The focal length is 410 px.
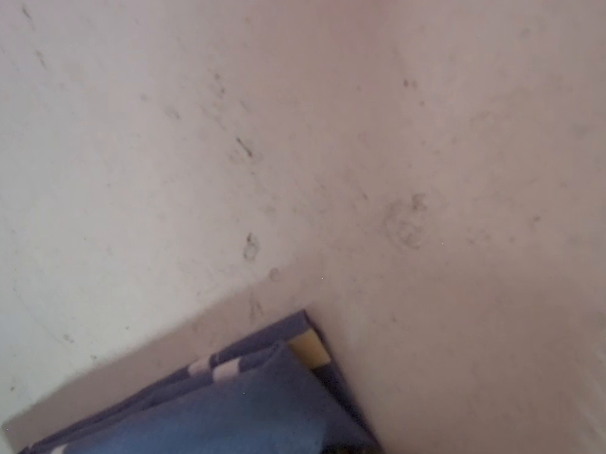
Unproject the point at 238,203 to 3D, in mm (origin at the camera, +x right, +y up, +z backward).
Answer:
(-14, 5, -99)

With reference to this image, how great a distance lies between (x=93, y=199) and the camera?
0.123 m

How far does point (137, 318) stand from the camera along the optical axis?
12.5cm

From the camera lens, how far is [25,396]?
6.51 inches

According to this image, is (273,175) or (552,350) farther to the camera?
(273,175)

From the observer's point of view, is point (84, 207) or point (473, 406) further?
point (84, 207)

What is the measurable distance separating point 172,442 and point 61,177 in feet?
0.249

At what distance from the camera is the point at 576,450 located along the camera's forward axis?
71 mm

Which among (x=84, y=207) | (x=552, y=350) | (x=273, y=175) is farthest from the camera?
(x=84, y=207)

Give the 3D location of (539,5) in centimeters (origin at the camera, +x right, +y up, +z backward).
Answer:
(3.8, 3.3, -6.1)

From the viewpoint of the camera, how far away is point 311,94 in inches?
3.31

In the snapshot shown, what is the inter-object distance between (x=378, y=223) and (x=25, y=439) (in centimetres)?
17.1

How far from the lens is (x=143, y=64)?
4.10 inches

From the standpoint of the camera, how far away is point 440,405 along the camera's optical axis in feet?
0.274

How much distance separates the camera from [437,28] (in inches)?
2.74

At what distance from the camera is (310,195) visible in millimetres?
89

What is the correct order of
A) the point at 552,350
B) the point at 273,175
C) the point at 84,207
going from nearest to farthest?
the point at 552,350, the point at 273,175, the point at 84,207

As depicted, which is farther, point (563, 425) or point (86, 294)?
point (86, 294)

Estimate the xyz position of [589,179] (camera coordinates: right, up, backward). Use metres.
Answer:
(0.048, 0.007, -0.062)

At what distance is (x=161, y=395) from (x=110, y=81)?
0.080 meters

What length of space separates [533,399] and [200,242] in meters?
0.083
